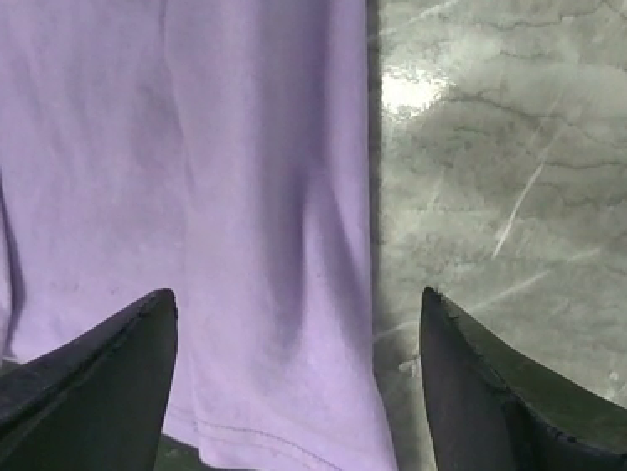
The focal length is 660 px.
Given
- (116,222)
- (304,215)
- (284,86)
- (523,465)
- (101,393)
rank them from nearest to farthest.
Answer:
(523,465) → (101,393) → (284,86) → (304,215) → (116,222)

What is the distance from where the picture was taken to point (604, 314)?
178 millimetres

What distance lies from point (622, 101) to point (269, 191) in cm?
9.7

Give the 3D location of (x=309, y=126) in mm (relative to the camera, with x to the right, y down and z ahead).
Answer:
(-1, -32, 194)

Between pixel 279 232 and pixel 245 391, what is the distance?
0.239 ft

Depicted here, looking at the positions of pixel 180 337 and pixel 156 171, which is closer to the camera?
pixel 156 171

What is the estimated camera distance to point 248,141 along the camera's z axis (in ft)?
0.612

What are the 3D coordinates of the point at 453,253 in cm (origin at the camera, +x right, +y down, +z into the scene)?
(4.1, 0.5, 19.4)

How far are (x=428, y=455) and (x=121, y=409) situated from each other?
14.8cm

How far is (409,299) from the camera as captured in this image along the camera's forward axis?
0.208m

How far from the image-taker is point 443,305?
13.1cm

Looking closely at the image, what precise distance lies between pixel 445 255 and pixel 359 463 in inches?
3.31

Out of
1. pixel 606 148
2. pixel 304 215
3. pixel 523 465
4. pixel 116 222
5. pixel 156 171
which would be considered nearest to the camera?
pixel 523 465

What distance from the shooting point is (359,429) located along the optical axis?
222 millimetres

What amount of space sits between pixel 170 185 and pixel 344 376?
93 mm

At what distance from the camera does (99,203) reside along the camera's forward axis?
264 mm

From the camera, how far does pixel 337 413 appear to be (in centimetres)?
22.4

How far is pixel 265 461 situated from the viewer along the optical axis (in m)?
0.262

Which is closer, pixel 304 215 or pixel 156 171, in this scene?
pixel 304 215

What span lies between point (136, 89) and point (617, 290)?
6.56 inches

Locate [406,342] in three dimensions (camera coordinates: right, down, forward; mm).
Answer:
(30, 35, 215)

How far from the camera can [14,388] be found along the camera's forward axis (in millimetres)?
92
